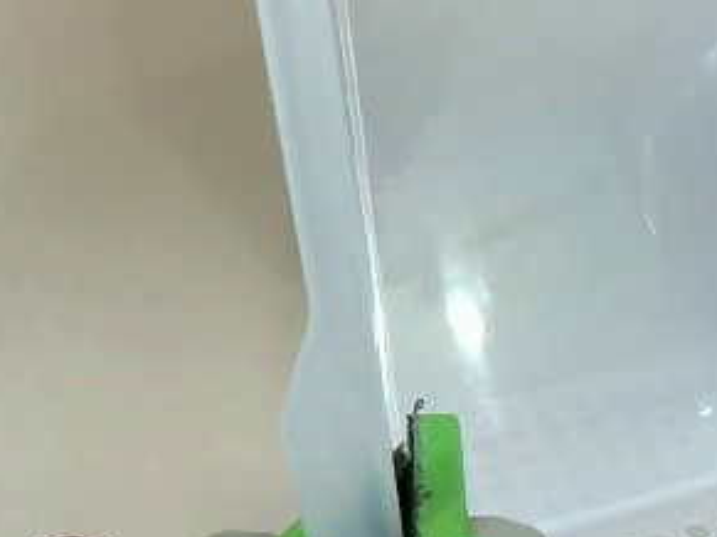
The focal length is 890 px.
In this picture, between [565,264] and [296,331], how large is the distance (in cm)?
9.2

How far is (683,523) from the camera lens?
0.233 m

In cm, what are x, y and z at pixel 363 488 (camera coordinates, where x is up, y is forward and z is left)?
(-3.0, 11.8, -0.1)

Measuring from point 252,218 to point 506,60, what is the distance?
95 mm

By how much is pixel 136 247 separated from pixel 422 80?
0.114 metres

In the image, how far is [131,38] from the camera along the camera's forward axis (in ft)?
0.725

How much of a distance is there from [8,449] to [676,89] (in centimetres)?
25.8

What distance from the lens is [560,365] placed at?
228 millimetres

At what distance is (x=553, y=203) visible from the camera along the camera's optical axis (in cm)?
20.0

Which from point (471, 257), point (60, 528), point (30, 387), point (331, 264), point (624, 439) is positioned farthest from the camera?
point (60, 528)

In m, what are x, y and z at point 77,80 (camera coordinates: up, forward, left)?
(0.050, 0.228, 0.076)

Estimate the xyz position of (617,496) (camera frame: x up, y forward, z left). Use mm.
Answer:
(-65, 242, -73)

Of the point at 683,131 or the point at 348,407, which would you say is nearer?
the point at 348,407

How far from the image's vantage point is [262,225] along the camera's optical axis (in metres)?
0.249

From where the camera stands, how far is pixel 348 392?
0.116m

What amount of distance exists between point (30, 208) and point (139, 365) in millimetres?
63

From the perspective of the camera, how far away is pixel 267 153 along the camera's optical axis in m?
0.237

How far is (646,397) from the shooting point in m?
0.238

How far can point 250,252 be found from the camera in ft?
0.837

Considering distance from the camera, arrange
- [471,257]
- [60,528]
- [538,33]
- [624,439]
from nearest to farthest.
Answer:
[538,33], [471,257], [624,439], [60,528]

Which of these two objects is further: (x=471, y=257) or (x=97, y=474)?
(x=97, y=474)

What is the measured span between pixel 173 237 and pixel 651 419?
145 millimetres

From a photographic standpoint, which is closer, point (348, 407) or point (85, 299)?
point (348, 407)
